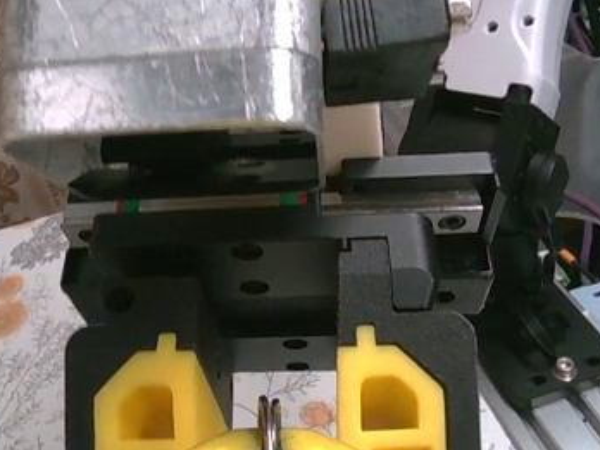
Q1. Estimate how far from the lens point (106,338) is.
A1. Point (106,338) is at a depth of 5.0 in.

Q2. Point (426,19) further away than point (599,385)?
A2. no

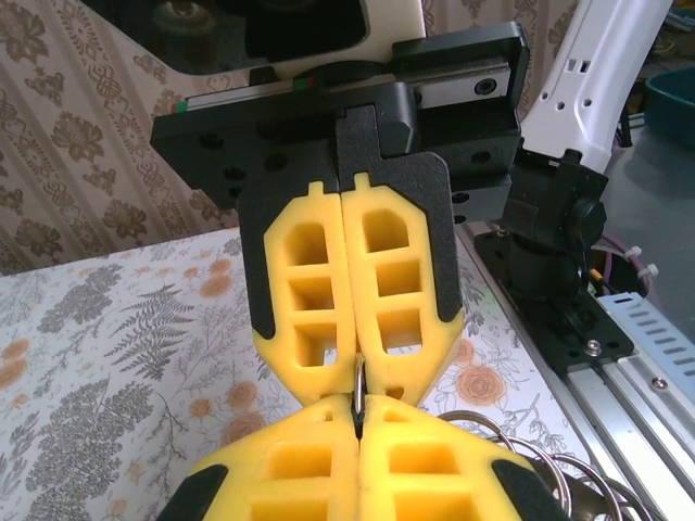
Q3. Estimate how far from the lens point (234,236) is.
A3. Point (234,236) is at a depth of 24.0 in.

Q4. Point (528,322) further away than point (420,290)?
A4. yes

